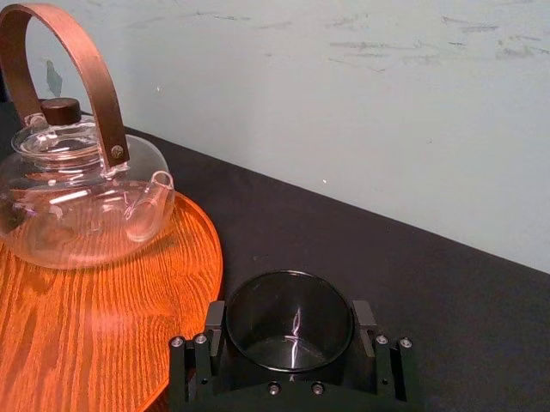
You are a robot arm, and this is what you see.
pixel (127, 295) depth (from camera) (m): 0.258
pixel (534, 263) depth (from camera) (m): 0.305
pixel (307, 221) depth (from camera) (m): 0.358
